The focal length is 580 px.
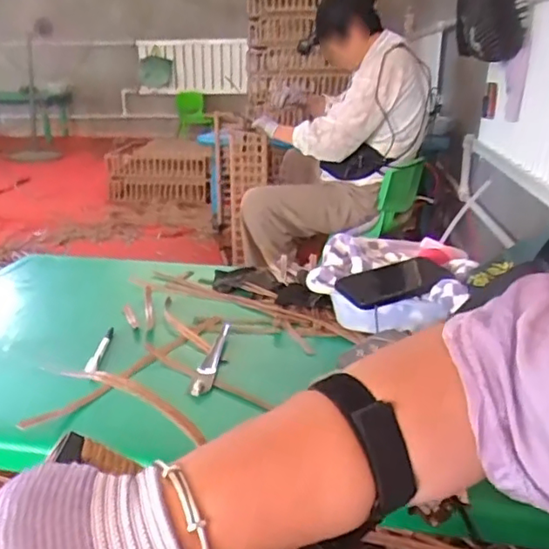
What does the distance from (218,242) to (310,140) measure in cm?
90.8

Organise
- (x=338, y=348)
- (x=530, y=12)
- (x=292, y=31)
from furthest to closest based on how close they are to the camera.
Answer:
(x=292, y=31) > (x=530, y=12) > (x=338, y=348)

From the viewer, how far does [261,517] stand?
10.93 inches

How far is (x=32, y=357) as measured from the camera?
0.795m

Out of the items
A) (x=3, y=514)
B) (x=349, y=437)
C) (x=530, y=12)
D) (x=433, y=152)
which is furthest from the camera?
(x=433, y=152)

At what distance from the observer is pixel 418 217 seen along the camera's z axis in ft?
6.615

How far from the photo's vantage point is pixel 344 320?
2.665 ft

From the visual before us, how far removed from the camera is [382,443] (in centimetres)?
30.6

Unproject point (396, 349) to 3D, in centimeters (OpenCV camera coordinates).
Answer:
(7.5, 4.6, 35.6)

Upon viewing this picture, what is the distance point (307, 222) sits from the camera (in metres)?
1.698

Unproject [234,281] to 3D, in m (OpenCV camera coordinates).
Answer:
(-0.067, 0.011, 0.975)

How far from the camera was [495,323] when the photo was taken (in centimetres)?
31.9

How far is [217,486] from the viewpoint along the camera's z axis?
279 millimetres

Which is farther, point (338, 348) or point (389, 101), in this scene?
point (389, 101)

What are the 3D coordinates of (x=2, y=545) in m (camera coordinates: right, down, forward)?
(-0.114, 0.114, 0.243)

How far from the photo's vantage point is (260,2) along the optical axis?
2.264 metres

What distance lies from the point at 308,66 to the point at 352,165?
735 mm

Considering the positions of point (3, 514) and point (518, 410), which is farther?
point (518, 410)

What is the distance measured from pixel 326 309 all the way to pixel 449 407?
55.6 cm

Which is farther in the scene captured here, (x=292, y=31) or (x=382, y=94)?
(x=292, y=31)

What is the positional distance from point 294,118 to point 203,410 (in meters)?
1.561

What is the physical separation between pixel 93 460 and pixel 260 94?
2.349 metres

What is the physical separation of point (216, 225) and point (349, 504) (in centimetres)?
222.7
